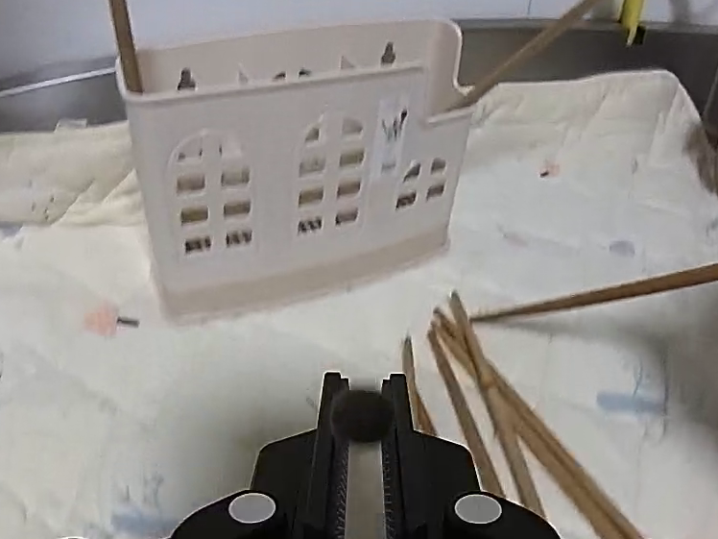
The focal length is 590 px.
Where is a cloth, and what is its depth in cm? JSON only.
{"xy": [32, 400], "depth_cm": 27.1}
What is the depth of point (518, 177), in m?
0.478
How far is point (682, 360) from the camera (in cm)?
33.1
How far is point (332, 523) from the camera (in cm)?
8.0
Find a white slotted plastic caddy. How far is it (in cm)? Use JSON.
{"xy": [299, 160], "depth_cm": 29.3}
